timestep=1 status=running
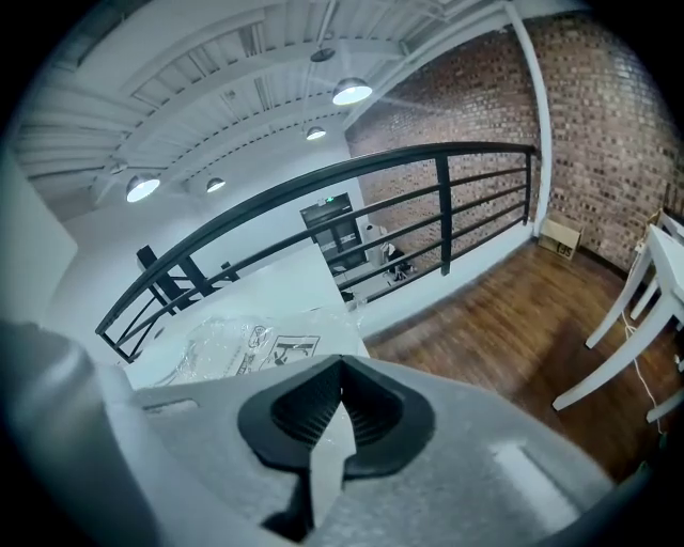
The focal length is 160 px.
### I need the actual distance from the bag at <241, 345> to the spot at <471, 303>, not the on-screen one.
126.8 cm

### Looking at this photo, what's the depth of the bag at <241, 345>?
24.2 cm

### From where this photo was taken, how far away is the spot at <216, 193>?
417.5 cm

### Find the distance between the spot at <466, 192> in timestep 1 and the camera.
205.5 cm

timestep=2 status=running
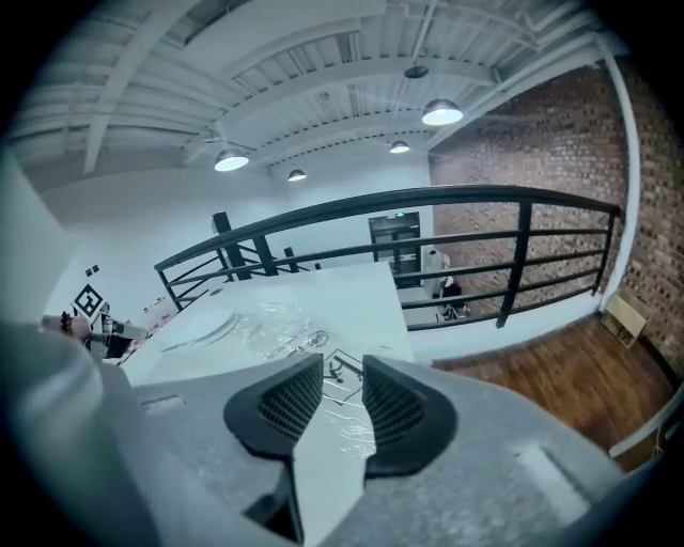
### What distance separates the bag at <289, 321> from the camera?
34.2 cm

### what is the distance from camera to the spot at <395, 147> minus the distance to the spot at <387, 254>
-284.2 cm

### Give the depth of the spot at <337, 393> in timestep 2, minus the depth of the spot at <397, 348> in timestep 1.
-70.7 cm

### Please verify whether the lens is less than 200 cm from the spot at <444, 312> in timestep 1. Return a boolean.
true

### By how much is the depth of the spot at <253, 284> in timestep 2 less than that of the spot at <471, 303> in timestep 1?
34.6 cm

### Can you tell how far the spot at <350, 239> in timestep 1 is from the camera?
673.6 cm

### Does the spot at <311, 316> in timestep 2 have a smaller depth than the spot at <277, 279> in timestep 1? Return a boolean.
true

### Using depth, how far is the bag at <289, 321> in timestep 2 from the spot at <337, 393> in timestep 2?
20.4 cm

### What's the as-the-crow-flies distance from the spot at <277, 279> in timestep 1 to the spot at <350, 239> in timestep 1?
653.7 cm

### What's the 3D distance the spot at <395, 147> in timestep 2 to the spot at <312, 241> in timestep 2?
421.3 cm

